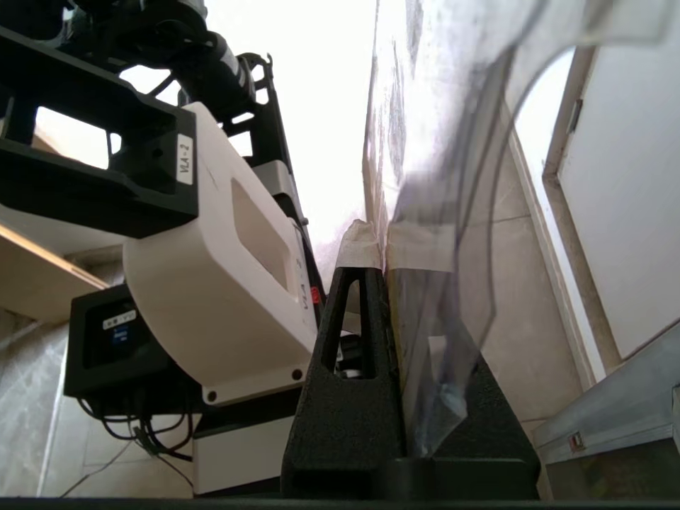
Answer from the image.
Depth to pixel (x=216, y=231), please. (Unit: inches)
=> approximately 11.4 in
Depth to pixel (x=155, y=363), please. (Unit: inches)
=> approximately 18.4 in
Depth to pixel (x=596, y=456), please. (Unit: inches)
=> approximately 20.1 in
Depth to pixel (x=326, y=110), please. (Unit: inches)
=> approximately 76.5 in
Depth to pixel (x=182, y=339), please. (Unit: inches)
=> approximately 14.0 in
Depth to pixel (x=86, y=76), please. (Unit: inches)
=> approximately 9.9 in
